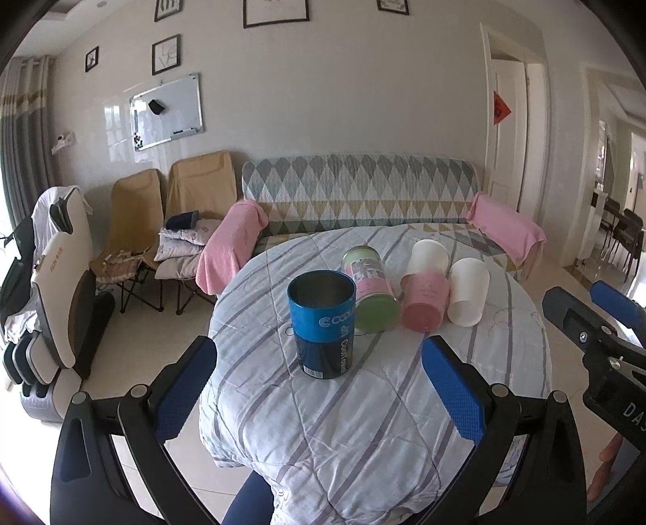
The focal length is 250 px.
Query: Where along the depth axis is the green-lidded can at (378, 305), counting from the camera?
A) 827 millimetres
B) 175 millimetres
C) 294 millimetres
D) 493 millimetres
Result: C
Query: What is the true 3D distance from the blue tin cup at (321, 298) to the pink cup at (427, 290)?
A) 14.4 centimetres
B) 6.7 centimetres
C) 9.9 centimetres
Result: A
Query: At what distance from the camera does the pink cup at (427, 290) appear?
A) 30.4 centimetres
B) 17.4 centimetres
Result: A
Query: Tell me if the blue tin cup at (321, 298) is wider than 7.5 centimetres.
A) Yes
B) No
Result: B
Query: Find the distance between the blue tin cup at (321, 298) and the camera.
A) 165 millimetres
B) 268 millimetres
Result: B
